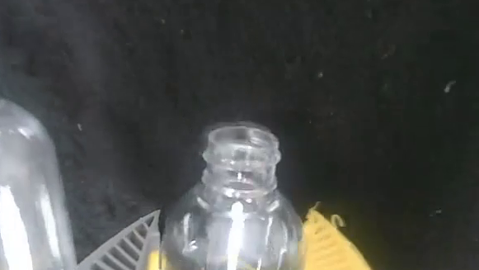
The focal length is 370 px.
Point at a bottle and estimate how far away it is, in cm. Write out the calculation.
Position in the image: (233, 244)
Edge pixels: (161, 248), (303, 248)
Span in the image = 303 - 161 = 142 px
Actual span ≈ 5.2 cm
Distance from the camera = focal length · actual span / span in the image = 370 · 5.2 / 142 = 13.5 cm
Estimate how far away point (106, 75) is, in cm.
11.6
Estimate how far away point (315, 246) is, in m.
0.132
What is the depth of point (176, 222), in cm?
13.7
